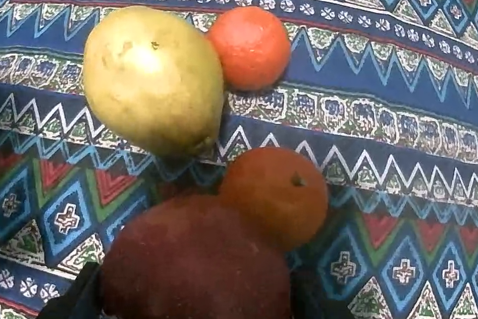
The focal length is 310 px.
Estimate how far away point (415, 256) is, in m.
0.136
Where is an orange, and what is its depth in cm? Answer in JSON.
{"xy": [277, 197], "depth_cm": 11.4}
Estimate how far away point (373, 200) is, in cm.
14.9
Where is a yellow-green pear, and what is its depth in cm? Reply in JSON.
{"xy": [154, 81], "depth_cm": 11.5}
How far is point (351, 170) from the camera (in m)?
0.156
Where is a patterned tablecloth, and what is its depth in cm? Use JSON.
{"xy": [411, 76], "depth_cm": 16.4}
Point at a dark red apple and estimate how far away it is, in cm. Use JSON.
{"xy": [199, 288], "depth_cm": 8.1}
